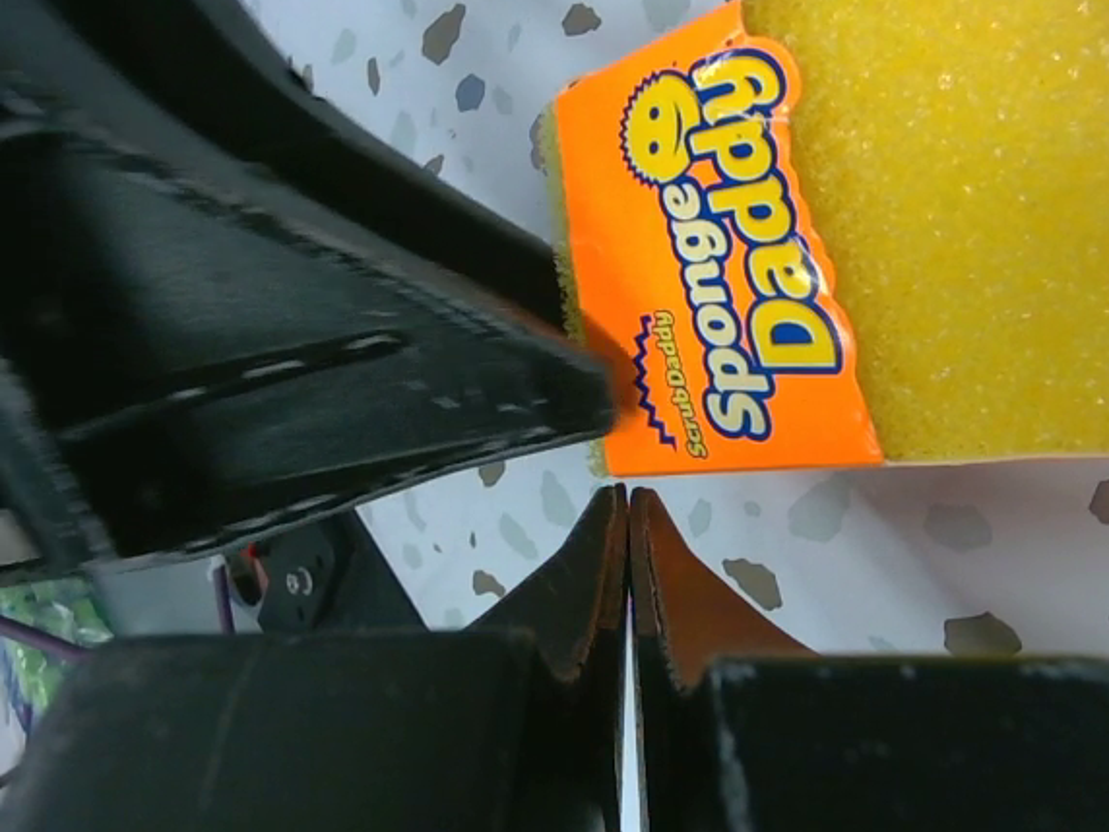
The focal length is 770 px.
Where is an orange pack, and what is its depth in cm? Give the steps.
Location: (733, 373)
Opposite edges: (653, 44), (746, 468)
Span in pixels = √((746 − 653)² + (468 − 44)²) = 434 px
True span ≈ 6.7 cm
Depth = focal length × true span / span in pixels = 770 × 6.7 / 434 = 11.9 cm
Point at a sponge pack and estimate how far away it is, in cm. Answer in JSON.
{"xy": [919, 218], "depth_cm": 9.6}
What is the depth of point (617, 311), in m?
0.127
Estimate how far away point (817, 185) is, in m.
0.103
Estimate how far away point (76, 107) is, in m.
0.093
